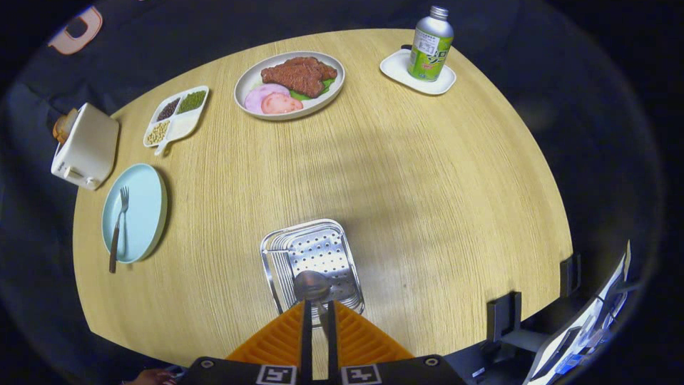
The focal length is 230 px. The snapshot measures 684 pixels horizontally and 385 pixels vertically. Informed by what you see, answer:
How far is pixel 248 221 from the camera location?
303 mm

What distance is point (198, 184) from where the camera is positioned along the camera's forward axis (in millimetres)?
330

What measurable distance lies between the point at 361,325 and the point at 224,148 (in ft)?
1.20

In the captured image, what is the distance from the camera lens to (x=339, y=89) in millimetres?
347

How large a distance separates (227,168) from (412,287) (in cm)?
33.3

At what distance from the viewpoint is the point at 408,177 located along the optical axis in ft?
1.04

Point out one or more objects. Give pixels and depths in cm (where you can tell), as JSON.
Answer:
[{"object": "bottle", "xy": [431, 43]}, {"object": "cutlery holder", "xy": [312, 262]}, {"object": "plate", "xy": [143, 209], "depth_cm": 31.2}]

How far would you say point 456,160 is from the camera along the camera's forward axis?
32.4 centimetres

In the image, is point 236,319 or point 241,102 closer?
point 236,319

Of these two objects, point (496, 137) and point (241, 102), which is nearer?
point (496, 137)

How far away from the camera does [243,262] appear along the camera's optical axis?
0.28m

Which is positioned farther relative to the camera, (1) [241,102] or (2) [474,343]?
(1) [241,102]

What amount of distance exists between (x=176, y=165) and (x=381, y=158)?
14.07 inches

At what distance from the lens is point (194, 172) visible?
0.34 metres

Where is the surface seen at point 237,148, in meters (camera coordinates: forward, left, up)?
(0.350, 0.168, 0.085)

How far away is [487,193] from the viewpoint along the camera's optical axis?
302mm

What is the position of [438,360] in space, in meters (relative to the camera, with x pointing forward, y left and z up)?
(0.061, -0.040, -0.072)

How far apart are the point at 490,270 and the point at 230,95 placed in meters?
0.58
